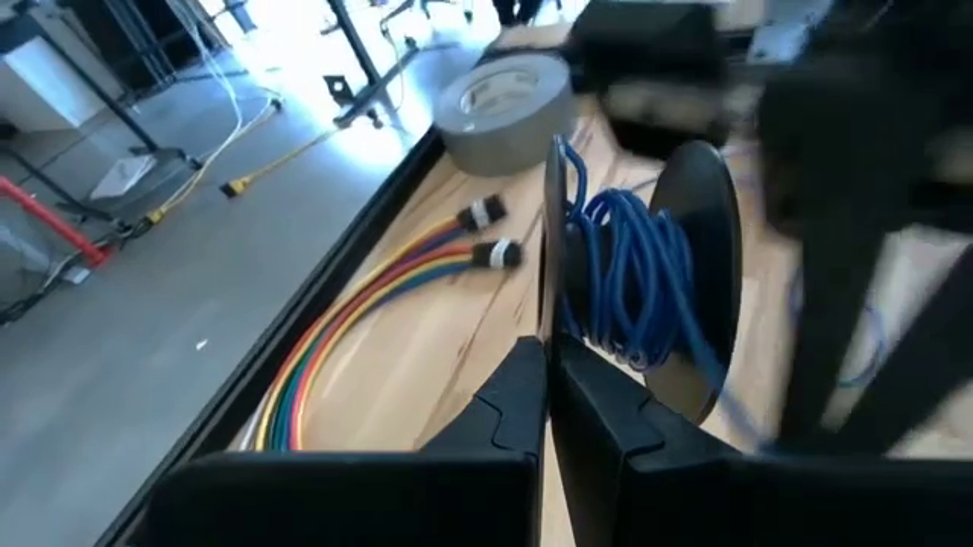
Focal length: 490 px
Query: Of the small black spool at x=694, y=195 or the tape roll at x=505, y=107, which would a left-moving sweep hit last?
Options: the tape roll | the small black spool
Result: the tape roll
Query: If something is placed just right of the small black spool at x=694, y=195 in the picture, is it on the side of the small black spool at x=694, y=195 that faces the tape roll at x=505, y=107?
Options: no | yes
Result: no
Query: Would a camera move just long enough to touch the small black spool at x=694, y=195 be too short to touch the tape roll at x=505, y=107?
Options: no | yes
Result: yes
